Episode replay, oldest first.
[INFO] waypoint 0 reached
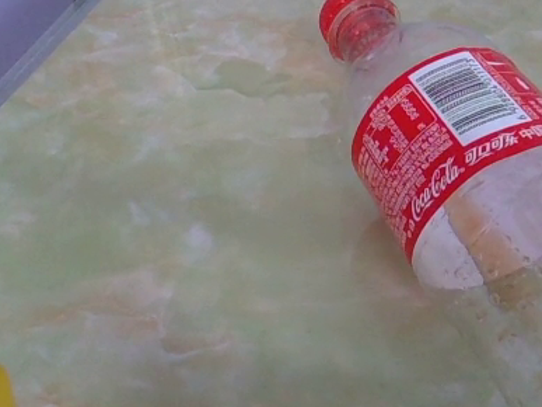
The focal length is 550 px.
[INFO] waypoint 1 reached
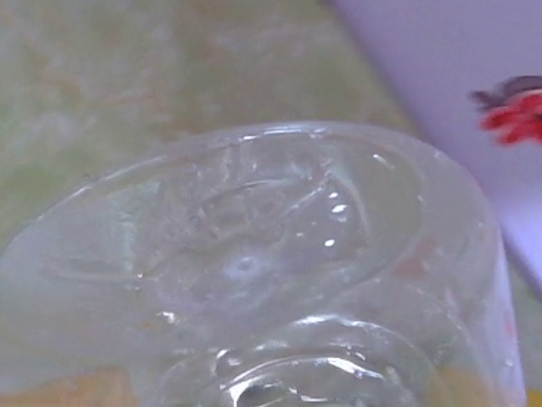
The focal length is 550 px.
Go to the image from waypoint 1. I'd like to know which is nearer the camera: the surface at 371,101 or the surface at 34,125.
the surface at 34,125
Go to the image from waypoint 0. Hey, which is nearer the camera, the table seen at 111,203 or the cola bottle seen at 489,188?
the cola bottle
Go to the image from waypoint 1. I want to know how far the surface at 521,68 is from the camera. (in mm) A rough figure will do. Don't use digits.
four hundred forty-eight millimetres
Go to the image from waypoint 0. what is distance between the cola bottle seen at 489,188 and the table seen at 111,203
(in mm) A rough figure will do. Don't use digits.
one hundred forty-eight millimetres
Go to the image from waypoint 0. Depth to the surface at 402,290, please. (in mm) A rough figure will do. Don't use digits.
one hundred eighty-four millimetres
